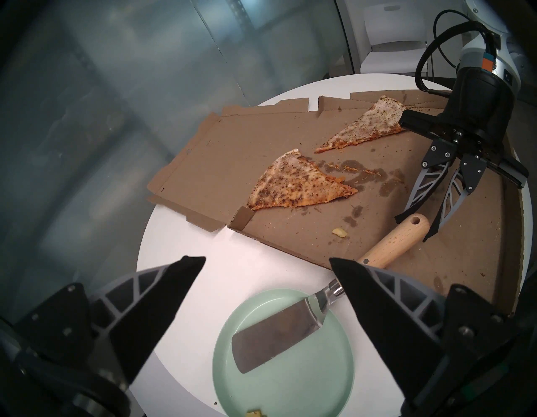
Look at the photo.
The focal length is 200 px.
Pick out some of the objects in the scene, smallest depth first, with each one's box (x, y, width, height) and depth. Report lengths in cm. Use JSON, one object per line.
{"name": "light green plate", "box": [212, 289, 142, 128], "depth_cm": 21.1}
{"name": "metal spatula", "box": [232, 214, 197, 159], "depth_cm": 26.1}
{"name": "pizza slice", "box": [315, 95, 92, 58], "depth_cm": 40.5}
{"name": "pizza slice", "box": [248, 149, 109, 61], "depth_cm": 40.9}
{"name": "cardboard pizza box", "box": [148, 90, 375, 222], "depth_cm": 56.7}
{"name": "white chair", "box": [361, 2, 66, 73], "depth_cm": 120.6}

